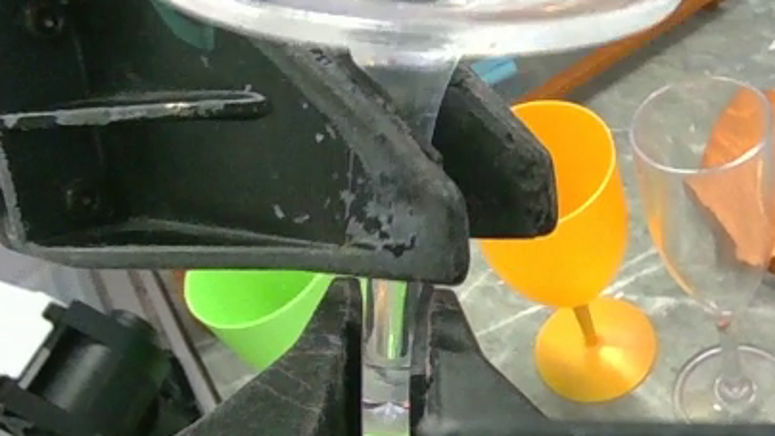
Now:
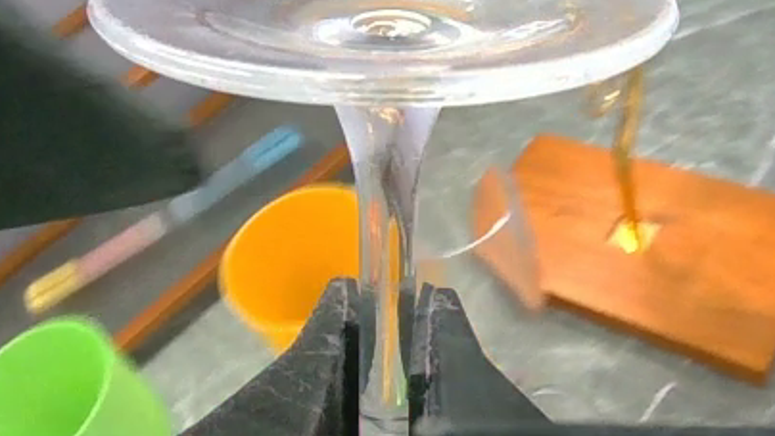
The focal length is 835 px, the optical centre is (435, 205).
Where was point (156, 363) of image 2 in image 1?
hidden
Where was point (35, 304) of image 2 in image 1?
hidden
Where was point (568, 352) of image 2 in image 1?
[771, 313]
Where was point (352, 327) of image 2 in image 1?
on the gripper
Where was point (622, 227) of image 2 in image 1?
out of view
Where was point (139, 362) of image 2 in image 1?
hidden
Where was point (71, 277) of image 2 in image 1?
hidden
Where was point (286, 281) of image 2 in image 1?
hidden
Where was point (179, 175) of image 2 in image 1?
moved
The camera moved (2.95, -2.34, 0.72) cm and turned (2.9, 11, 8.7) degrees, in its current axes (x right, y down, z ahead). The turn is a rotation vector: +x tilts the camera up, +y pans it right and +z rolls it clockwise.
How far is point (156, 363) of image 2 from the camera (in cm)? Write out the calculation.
Same point in image 1: hidden, so can't triangulate
Estimated depth ≈ 59.5 cm
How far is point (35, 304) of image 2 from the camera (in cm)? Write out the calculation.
Same point in image 1: hidden, so can't triangulate
Estimated depth ≈ 63.0 cm
